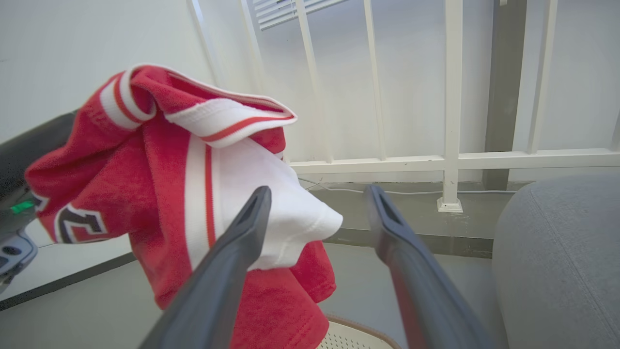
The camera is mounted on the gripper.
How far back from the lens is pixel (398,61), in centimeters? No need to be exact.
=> Depth: 85 centimeters.
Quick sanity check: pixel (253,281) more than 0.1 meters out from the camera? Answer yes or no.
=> yes
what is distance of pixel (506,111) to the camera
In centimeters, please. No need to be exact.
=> Roughly 75 centimeters from the viewpoint.
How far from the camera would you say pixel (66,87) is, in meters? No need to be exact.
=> That's 0.71 meters.
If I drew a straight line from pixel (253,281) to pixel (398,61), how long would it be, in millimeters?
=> Straight line: 922 millimeters.
